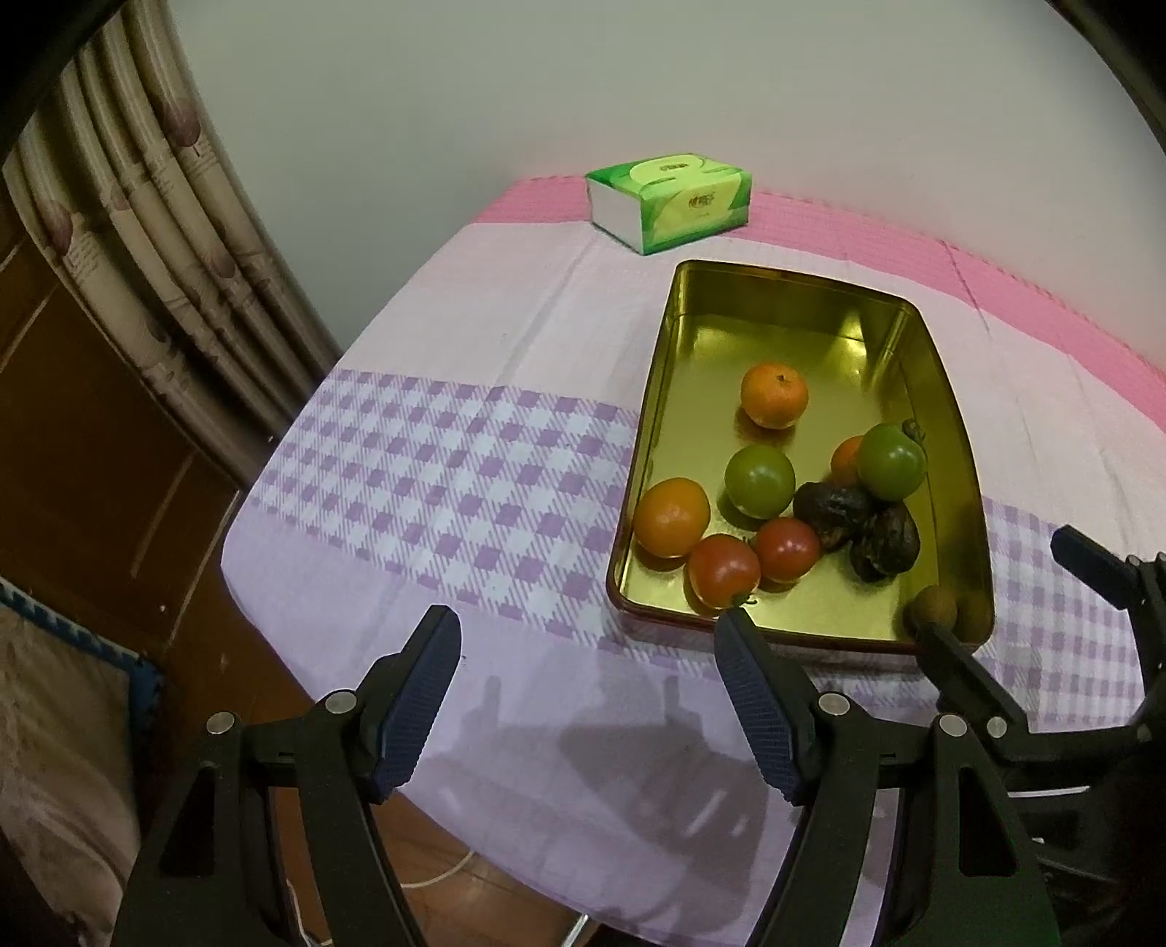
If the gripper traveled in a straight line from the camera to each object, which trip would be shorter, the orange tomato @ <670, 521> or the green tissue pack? the orange tomato
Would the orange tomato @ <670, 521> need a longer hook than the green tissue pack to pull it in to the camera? no
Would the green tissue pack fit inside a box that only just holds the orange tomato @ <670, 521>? no
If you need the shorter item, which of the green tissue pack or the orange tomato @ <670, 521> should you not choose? the green tissue pack
